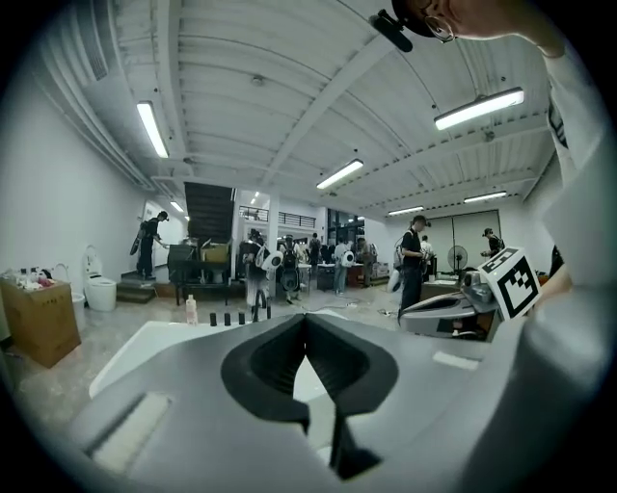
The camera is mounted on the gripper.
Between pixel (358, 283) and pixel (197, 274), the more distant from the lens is pixel (358, 283).
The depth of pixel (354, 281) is 16.9 ft.
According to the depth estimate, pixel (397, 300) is 10.4 ft from the camera.
